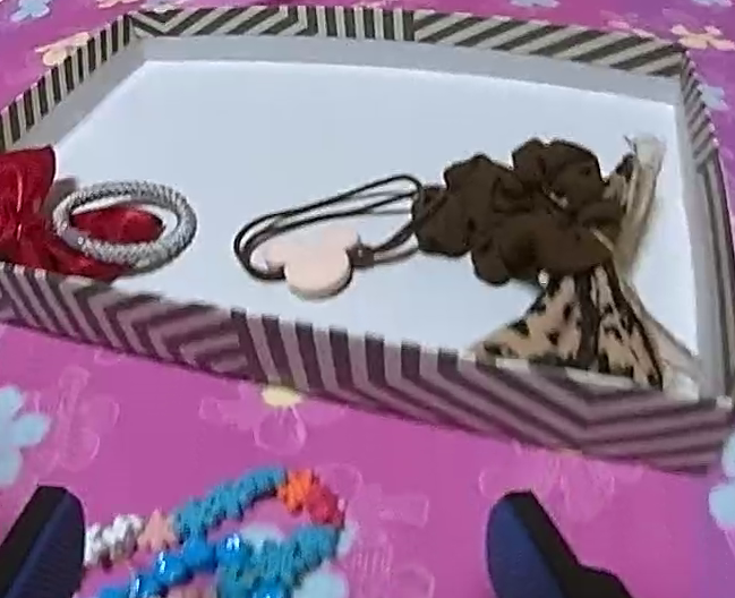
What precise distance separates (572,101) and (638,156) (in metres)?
0.095

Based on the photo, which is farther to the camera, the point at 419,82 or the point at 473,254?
the point at 419,82

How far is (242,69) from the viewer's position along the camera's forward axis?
384 millimetres

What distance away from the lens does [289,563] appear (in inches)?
6.70

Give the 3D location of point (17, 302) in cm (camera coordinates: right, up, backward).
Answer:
(-12.9, -0.1, -23.4)

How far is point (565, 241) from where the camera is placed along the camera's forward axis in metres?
0.219

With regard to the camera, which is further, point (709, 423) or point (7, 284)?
point (7, 284)

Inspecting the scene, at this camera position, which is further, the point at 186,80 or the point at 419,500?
the point at 186,80

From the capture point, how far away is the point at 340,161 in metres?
0.310

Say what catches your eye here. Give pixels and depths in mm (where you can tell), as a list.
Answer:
- red bow (11,213): 268 mm
- brown scrunchie (527,213): 231 mm
- pink-charm hair tie (312,253)
- silver bracelet (125,224)
- striped box lid (312,366): 204 mm

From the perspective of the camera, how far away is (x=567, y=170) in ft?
0.752

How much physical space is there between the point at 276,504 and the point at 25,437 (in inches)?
3.67

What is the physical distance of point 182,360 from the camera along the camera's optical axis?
226 mm

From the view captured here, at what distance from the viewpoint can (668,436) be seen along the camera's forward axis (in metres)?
0.179

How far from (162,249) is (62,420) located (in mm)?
80

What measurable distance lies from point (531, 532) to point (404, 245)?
17.1 centimetres

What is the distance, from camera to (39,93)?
0.329m

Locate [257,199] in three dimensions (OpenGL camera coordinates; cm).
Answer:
(-4.7, 4.3, -29.3)
